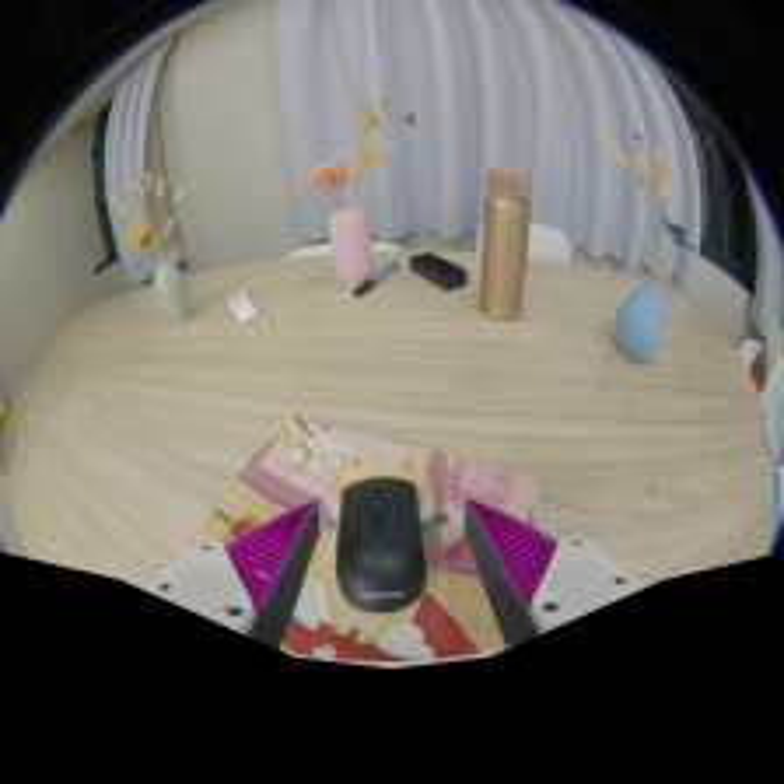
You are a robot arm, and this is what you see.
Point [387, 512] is 0.031 metres above the table.
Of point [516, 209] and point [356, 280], point [516, 209] is higher.
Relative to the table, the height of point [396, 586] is 0.032 metres.
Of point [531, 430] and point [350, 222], point [531, 430] is lower.
